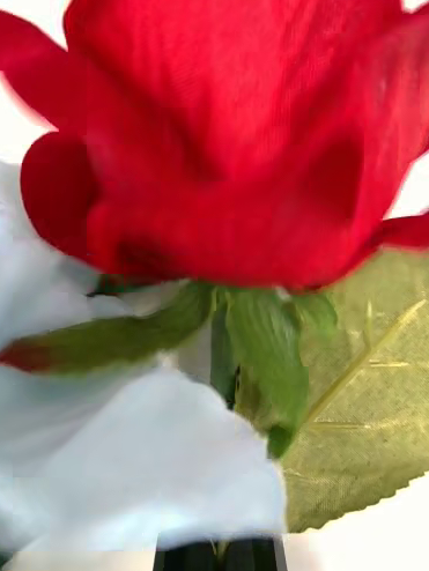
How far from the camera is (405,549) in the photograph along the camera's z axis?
130 millimetres

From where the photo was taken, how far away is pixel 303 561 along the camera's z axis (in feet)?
0.430

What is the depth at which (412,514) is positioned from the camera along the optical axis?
0.128 metres

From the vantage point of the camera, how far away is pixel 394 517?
0.421ft

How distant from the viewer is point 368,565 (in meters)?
0.131
